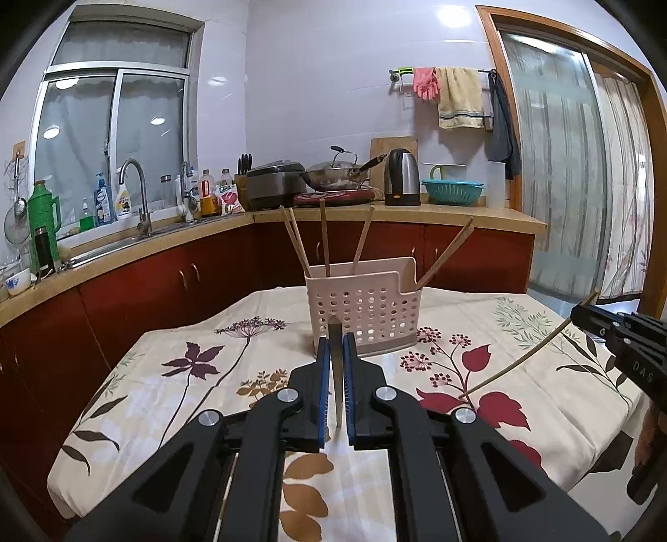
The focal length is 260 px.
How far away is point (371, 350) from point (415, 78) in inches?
50.05

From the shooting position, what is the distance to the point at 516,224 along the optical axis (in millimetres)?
620

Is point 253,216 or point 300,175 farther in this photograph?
point 300,175

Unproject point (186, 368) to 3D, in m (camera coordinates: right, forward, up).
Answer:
(-0.268, 0.384, -0.158)

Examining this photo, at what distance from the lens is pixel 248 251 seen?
1078 mm

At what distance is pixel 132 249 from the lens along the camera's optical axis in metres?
0.581

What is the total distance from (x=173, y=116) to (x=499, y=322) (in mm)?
2001

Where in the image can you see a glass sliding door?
[583, 188]

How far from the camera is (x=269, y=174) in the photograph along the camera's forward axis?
1.117 meters

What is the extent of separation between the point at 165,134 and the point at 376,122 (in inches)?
52.38

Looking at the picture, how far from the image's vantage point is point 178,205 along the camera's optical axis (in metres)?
1.187

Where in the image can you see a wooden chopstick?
[336, 375]

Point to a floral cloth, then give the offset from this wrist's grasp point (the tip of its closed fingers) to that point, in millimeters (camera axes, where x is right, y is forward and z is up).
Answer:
[199, 375], offset (-227, 235, -126)

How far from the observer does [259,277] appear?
1.156 metres

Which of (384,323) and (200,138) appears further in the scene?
(200,138)

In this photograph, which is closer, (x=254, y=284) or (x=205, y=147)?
(x=254, y=284)

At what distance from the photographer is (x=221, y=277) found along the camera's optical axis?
93.8cm

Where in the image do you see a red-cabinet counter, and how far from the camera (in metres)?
(166, 275), 0.710 metres

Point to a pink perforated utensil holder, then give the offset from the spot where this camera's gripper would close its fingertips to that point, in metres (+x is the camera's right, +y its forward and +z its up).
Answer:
(367, 313), offset (0.049, 0.258, -0.016)

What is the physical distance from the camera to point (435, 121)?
1.070m

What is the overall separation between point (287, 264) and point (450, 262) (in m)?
0.652

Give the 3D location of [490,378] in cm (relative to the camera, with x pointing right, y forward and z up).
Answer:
(24.0, 32.0, -15.1)
